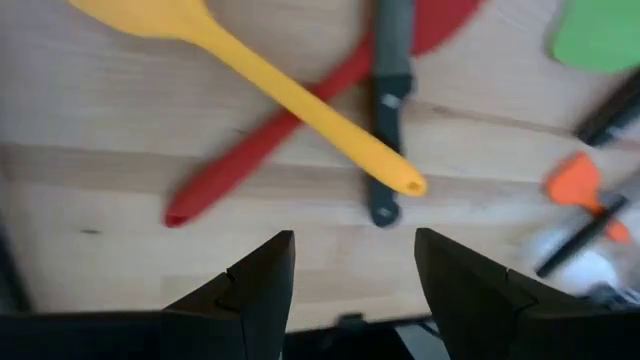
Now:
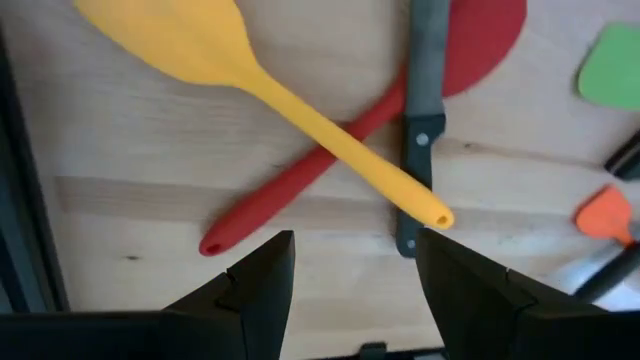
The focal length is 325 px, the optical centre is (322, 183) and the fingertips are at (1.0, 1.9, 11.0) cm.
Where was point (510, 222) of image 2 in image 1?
[482, 190]
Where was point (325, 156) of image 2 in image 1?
[290, 120]
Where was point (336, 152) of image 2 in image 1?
[300, 114]
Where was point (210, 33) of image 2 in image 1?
out of view
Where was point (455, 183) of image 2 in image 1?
[426, 149]
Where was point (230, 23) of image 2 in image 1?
out of view
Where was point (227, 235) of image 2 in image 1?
[191, 206]
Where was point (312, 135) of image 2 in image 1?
[275, 97]
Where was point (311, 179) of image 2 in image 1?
[277, 145]
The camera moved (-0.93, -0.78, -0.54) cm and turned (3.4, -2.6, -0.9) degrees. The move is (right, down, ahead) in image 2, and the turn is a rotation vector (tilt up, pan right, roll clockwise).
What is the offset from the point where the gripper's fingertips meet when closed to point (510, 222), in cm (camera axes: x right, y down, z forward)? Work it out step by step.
Same point in image 1: (482, 190)
Lens distortion: small
Without the rotation = (482, 190) rotated by (-3.4, 2.6, 0.9) degrees = (501, 212)
Disparity in y = 212 - 222 = -10 px
Pixels from centre = 212 - 183 = 29 px
Depth = (focal length * move down - pixels from centre * move ahead) / disparity = (325 * (-0.78) - 29 * (-0.54)) / (-10) = (-253.5 - (-15.66)) / (-10) = -237.84 / (-10) = 23.8 cm
Right of the camera = (x - centre x) * depth / focal length = (510 - 322) * 23.8 / 325 = 13.8 cm
Down from the camera = (y - centre y) * depth / focal length = (222 - 183) * 23.8 / 325 = 2.9 cm
Offset = (right, down, depth) - fingertips = (13.8, 2.9, 23.8) - (1.0, 1.9, 11.0) = (12.8, 1.0, 12.8) cm
If I closed now, would that point be between the fingertips? no
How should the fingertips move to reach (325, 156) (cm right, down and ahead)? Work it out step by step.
Same point in image 1: (290, 120)
Lens distortion: small
Without the rotation = (290, 120) rotated by (-3.4, 2.6, 0.9) degrees = (306, 140)
Disparity in x = 306 - 325 = -19 px
Pixels from centre = 306 - 322 = -16 px
Depth = (focal length * move right - pixels from centre * move ahead) / disparity = (325 * (-0.93) - (-16) * (-0.54)) / (-19) = (-302.25 - 8.64) / (-19) = -310.89 / (-19) = 16.4 cm
Right of the camera = (x - centre x) * depth / focal length = (325 - 322) * 16.4 / 325 = 0.2 cm
Down from the camera = (y - centre y) * depth / focal length = (156 - 183) * 16.4 / 325 = -1.4 cm
Offset = (right, down, depth) - fingertips = (0.2, -1.4, 16.4) - (1.0, 1.9, 11.0) = (-0.8, -3.3, 5.4) cm
If I closed now, would that point be between the fingertips? no
